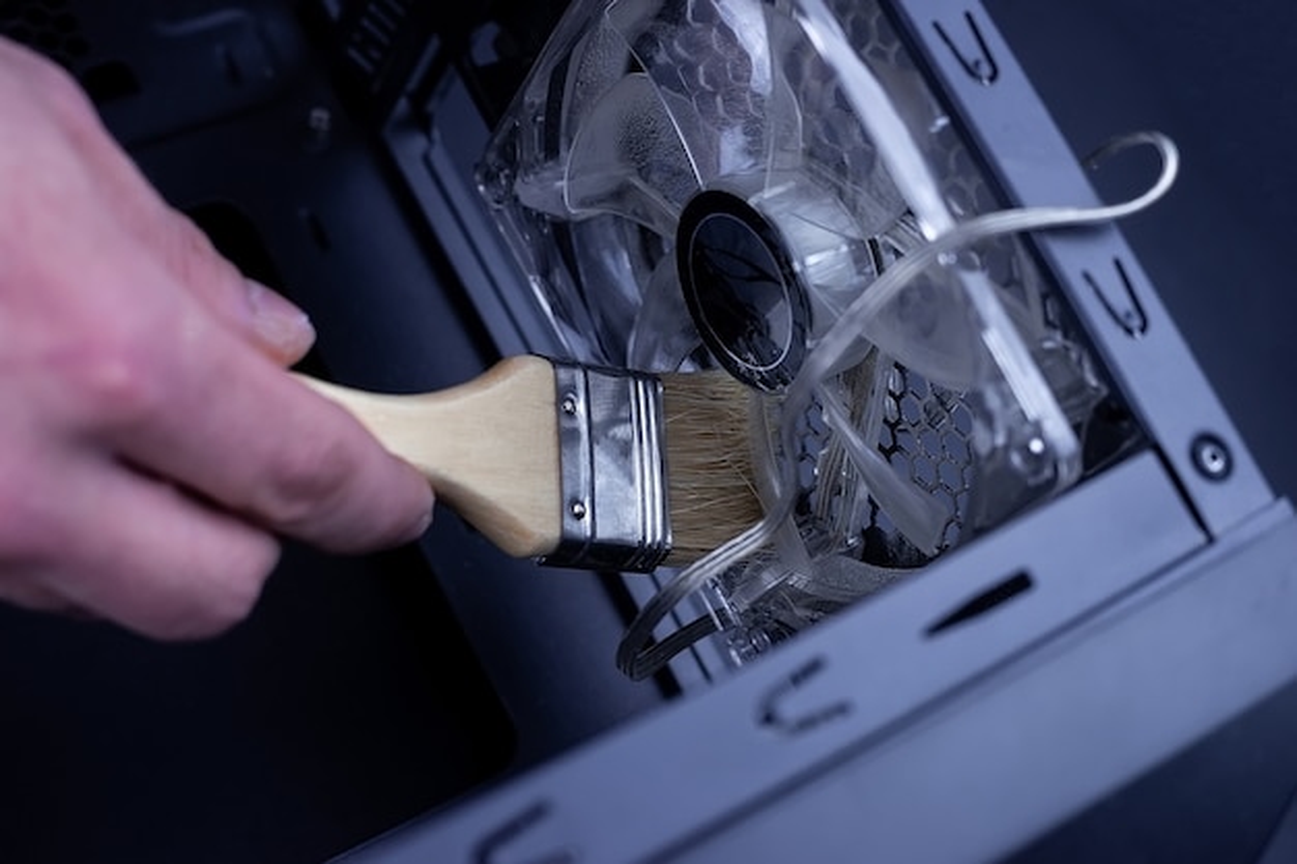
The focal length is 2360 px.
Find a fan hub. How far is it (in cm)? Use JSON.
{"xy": [742, 289], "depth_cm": 56.0}
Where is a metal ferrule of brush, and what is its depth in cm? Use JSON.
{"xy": [612, 469], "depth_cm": 56.2}
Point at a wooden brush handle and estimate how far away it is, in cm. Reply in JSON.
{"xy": [479, 448], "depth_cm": 53.9}
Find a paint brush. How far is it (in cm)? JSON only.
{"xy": [579, 461], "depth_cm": 55.5}
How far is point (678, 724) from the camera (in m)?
0.441
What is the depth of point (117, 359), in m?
0.428
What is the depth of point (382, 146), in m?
0.690
